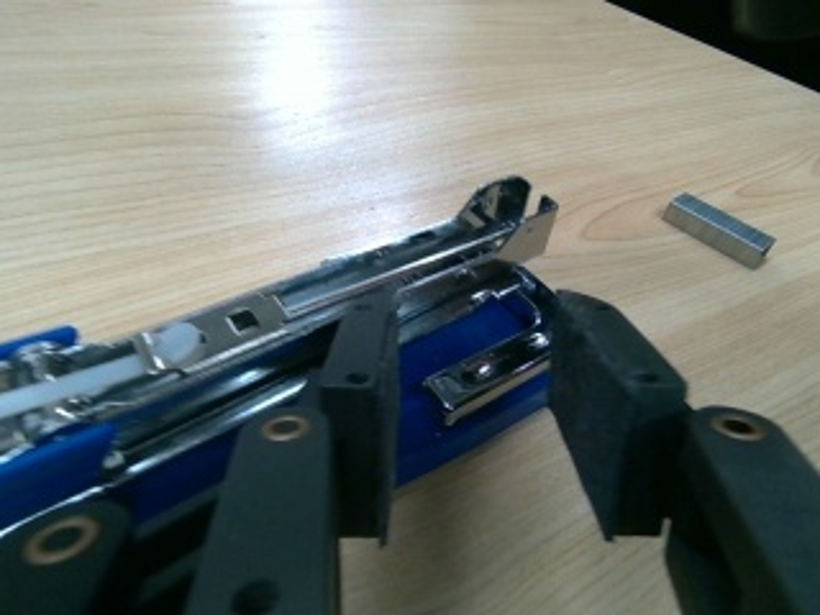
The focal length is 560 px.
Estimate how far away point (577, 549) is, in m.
0.109
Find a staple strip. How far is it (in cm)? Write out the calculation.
Position in the image: (718, 229)
Edges: (670, 204), (767, 256)
Apparent size = sqrt((767 - 670)^2 + (256 - 204)^2) = 110 px
Physical size ≈ 3.7 cm
Distance = focal length * physical size / apparent size = 560 * 3.7 / 110 = 18.8 cm
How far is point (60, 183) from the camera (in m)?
0.179
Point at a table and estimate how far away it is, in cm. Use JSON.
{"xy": [298, 78], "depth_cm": 26.7}
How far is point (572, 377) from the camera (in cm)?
9.0
